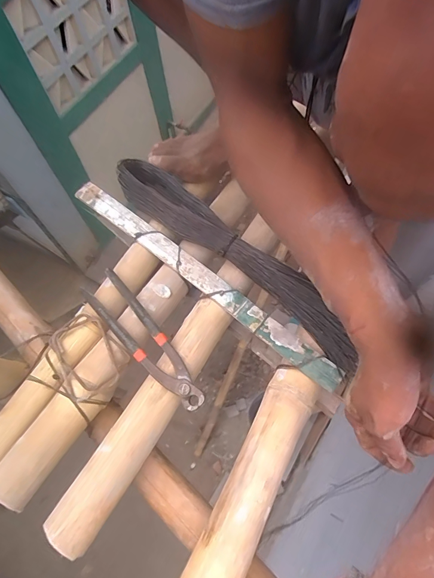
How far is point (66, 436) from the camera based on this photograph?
42.0 cm

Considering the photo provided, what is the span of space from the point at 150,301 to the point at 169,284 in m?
0.035

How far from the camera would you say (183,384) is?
1.400 ft

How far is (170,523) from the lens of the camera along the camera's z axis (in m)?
0.433

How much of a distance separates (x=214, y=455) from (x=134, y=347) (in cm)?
227.6

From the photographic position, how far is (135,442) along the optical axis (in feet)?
1.369

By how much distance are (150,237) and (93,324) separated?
0.477ft

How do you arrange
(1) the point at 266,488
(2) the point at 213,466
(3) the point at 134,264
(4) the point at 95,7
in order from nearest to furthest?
(1) the point at 266,488
(3) the point at 134,264
(4) the point at 95,7
(2) the point at 213,466

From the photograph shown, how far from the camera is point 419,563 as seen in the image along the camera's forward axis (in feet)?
0.973

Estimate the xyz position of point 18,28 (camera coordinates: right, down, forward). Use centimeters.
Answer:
(-87.1, -114.1, 159.7)

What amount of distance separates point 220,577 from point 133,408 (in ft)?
0.630

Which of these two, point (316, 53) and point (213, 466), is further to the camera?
point (213, 466)

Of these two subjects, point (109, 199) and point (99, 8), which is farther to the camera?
point (99, 8)

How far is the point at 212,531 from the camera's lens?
0.389 m

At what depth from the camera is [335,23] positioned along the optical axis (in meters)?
0.255

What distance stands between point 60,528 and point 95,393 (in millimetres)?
136

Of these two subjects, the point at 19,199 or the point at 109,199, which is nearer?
the point at 109,199

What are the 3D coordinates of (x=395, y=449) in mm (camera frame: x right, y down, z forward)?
(156, 141, 319)

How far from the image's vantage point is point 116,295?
503 millimetres

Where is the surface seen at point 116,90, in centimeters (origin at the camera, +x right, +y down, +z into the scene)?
(-62.7, -124.4, 228.1)

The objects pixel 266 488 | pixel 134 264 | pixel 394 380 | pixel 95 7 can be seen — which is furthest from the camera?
pixel 95 7

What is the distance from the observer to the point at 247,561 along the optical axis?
376 millimetres

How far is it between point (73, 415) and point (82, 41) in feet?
7.036
